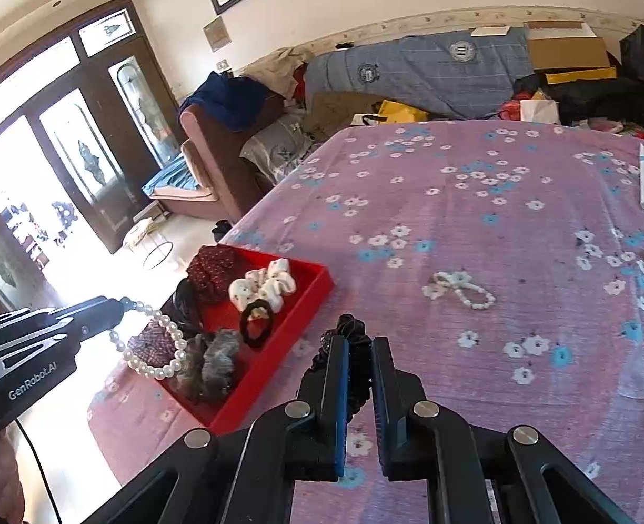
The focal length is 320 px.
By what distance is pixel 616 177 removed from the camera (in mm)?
347

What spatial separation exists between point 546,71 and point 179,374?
1.470m

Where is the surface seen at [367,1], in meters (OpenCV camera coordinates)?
(0.235, -1.635, 1.528)

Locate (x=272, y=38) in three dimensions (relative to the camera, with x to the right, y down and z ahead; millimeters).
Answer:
(-440, -1778, 2119)

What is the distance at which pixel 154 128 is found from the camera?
3249mm

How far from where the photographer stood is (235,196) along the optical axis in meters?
2.038

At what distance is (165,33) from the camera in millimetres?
2609

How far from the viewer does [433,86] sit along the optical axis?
4.685 feet

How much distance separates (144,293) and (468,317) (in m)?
2.465

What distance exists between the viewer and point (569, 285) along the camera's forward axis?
279 millimetres

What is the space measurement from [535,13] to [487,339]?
1.782 metres

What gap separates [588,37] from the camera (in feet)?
2.133

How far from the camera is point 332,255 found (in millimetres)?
463

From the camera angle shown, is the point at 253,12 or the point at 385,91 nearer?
the point at 385,91

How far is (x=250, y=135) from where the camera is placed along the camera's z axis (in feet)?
6.301

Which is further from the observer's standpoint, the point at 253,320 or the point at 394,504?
the point at 253,320

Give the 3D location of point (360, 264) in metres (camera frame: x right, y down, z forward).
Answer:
(0.051, 0.004, 0.427)

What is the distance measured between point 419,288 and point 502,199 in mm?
205

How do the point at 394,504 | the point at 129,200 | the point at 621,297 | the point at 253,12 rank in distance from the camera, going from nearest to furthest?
the point at 394,504 < the point at 621,297 < the point at 253,12 < the point at 129,200

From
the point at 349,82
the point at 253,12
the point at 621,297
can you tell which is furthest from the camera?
the point at 253,12

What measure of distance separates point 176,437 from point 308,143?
5.810 feet

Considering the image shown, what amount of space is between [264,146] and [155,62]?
2666mm

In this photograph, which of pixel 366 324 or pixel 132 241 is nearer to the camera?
pixel 366 324
